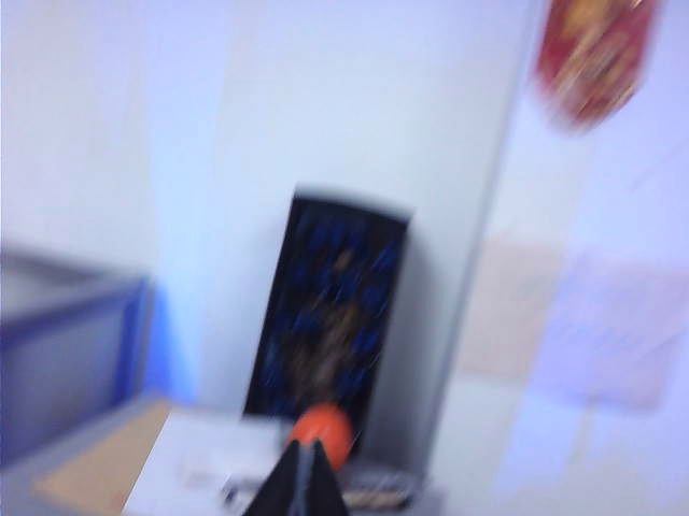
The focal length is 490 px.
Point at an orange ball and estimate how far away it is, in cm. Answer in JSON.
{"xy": [324, 424], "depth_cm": 59.7}
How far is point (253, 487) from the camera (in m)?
0.561
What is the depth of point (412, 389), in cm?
96.7
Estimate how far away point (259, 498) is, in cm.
8.0
